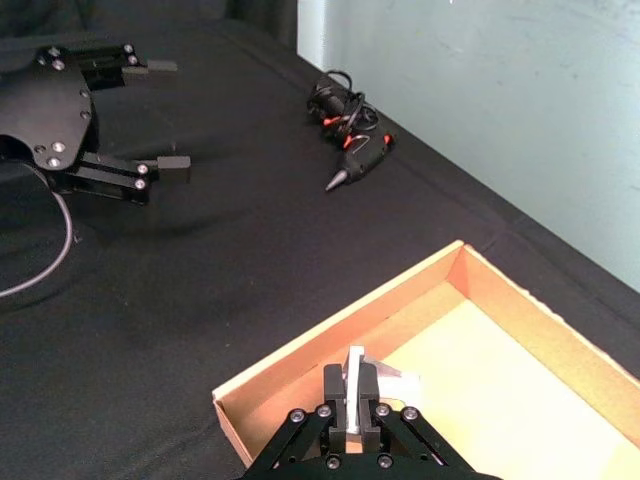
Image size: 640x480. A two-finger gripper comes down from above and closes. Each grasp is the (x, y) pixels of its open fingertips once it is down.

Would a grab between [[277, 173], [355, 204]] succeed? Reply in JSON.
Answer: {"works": false, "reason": "off_balance"}

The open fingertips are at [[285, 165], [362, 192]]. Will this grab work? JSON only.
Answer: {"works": false, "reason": "off_balance"}

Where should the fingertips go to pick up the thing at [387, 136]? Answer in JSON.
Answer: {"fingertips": [[318, 121], [388, 147]]}

